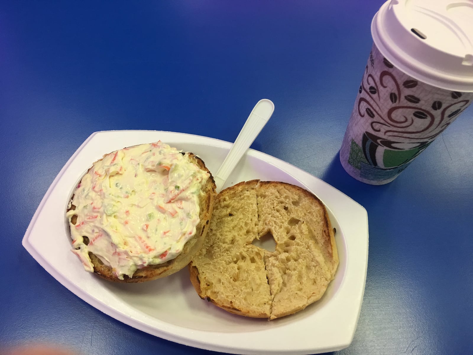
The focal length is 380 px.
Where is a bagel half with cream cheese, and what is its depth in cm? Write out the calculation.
Position in the image: (260, 266)
Opposite edges: (200, 296), (325, 208)
Apparent span = √((325 − 200)² + (296 − 208)²) = 153 px
Real span ≈ 11.9 cm
Depth = focal length × real span ÷ apparent span = 380 × 11.9 ÷ 153 = 29.6 cm
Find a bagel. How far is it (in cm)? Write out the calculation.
Position in the image: (153, 214)
Opposite edges: (80, 256), (205, 167)
Apparent span = √((205 − 80)² + (256 − 167)²) = 153 px
Real span ≈ 10.8 cm
Depth = focal length × real span ÷ apparent span = 380 × 10.8 ÷ 153 = 26.8 cm
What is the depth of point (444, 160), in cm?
36.8
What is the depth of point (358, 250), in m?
0.287
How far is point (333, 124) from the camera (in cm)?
39.8
